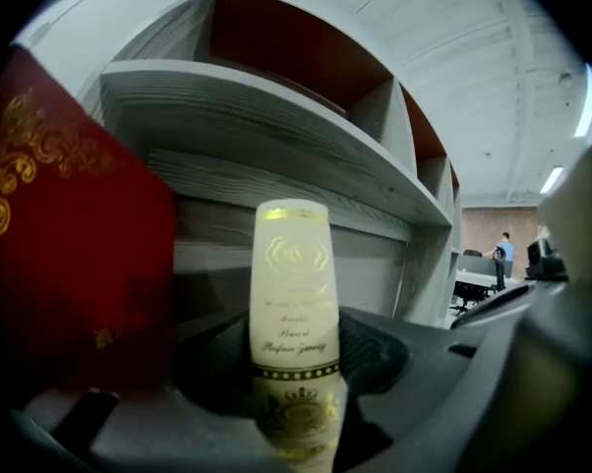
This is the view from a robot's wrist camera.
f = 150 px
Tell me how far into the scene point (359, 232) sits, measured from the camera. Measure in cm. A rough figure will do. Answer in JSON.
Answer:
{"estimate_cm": 29}
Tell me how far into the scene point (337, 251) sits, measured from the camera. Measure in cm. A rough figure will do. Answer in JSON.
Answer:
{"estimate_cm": 27}
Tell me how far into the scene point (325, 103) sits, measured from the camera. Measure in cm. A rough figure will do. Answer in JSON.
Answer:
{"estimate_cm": 24}
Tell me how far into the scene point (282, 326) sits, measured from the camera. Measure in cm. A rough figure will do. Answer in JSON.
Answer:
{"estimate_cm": 7}
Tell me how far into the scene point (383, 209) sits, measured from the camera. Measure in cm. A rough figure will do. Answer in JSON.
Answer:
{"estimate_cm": 28}
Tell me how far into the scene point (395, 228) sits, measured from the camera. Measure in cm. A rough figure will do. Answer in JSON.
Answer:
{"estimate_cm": 33}
